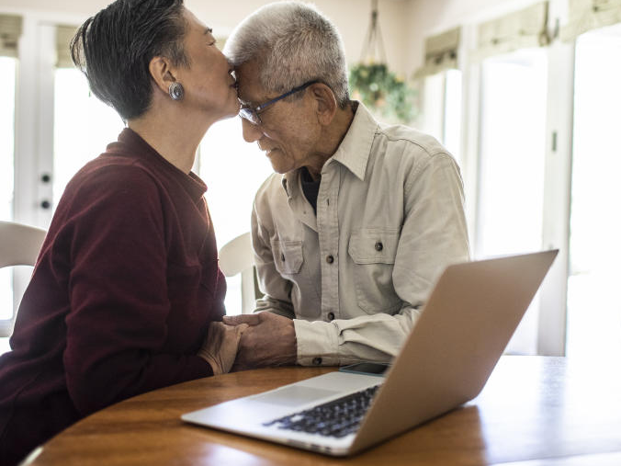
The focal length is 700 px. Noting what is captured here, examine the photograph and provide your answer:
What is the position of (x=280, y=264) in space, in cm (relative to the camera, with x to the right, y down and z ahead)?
(-7, 8, 176)

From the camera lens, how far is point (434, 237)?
1460mm

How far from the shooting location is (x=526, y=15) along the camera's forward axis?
171 inches

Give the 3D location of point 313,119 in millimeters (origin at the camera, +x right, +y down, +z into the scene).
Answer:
(8, -261, 1614)

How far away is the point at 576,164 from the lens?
403 centimetres

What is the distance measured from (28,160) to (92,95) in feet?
13.4

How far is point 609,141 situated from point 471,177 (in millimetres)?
1343

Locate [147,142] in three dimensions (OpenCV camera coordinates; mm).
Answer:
(-300, -166, 1313)

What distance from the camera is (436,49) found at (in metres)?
5.40

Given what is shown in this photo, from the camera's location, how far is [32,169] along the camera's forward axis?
17.0ft

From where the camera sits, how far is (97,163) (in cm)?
120

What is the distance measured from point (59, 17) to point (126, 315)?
4686 millimetres

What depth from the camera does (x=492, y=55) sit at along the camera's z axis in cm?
466

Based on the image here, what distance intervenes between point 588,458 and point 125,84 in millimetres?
985

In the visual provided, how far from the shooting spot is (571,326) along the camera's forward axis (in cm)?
410

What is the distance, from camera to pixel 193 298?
126cm

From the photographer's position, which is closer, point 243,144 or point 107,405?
point 107,405

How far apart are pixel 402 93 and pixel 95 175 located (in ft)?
13.2

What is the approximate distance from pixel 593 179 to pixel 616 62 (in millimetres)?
652

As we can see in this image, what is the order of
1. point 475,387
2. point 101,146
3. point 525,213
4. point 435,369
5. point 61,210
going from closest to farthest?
point 435,369, point 475,387, point 61,210, point 525,213, point 101,146

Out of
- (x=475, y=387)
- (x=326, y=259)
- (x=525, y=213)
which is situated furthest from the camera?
(x=525, y=213)

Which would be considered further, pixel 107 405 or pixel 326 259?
pixel 326 259

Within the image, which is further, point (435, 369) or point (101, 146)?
point (101, 146)
